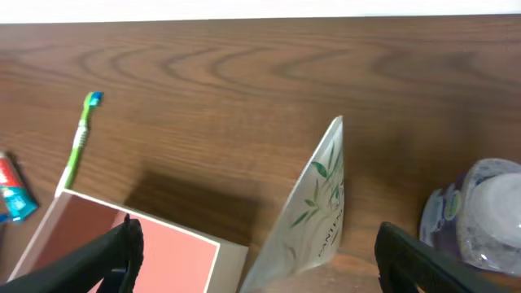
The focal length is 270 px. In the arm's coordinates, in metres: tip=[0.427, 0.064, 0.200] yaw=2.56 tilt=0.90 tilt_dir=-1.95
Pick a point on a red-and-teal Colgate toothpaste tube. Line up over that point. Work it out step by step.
Red-and-teal Colgate toothpaste tube: at (20, 203)
Where the gripper would land: (259, 243)
Gap right in the image ≈ -0.403 m
Gap up in the image ≈ 0.076 m
Image right, in the arm's axes = (cos(yaw), sin(yaw)) = (cos(2.56), sin(2.56)) = (-0.836, 0.549)
Image up, in the arm's axes = (-sin(yaw), cos(yaw)) = (-0.549, -0.836)
Move = gap right × image right + gap up × image up = -0.403 × (-0.836, 0.549) + 0.076 × (-0.549, -0.836) = (0.295, -0.285) m
New position = tip + move = (0.427, 0.064) + (0.295, -0.285) = (0.722, -0.221) m
Length of the move = √(0.295² + (-0.285)²) = 0.410 m
Lined up already (within 0.02 m)? 0.410 ≥ 0.02, so no
